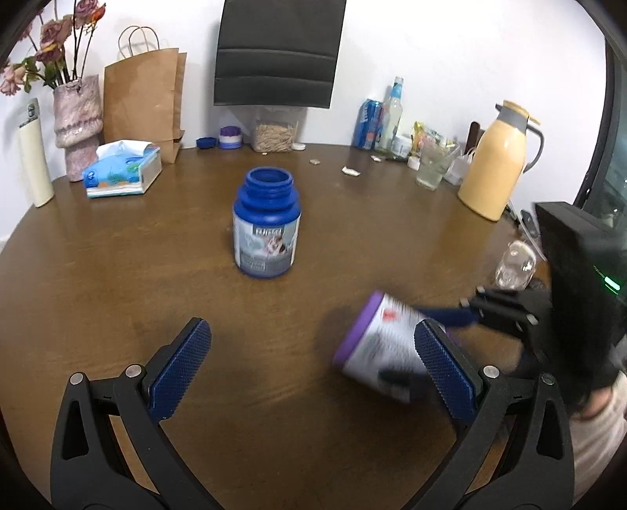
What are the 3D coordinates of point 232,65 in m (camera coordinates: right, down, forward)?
(-0.154, -0.360, 0.350)

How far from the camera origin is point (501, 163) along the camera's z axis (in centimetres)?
41.0

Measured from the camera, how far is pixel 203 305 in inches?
8.04

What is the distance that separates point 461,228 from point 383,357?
39.4 centimetres

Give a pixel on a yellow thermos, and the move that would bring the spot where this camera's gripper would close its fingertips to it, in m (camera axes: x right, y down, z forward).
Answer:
(494,165), offset (0.432, -0.235, 0.294)

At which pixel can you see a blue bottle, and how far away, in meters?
(267,232), 0.204 meters

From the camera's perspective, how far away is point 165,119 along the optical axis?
0.380 meters

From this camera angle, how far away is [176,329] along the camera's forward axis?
178 mm

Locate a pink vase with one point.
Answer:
[78, 126]

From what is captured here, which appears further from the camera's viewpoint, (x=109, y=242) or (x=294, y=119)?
(x=294, y=119)

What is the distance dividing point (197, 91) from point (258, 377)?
59.8 cm

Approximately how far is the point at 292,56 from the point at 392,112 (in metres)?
0.398

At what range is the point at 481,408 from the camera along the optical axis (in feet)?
0.154

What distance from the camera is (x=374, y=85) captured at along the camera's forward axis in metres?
0.594

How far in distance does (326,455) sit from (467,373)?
0.413 ft

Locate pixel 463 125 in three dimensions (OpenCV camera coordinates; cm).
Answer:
(67.5, -55.4, 81.2)

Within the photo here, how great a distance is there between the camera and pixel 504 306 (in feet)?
0.452

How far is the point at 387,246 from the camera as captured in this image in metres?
0.322

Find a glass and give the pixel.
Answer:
(433, 169)

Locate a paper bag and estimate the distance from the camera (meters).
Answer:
[145, 98], 0.340 meters

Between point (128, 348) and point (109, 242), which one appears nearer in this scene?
point (128, 348)

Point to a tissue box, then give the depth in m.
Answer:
(122,173), 0.287 m

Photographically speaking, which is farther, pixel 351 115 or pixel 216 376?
pixel 351 115
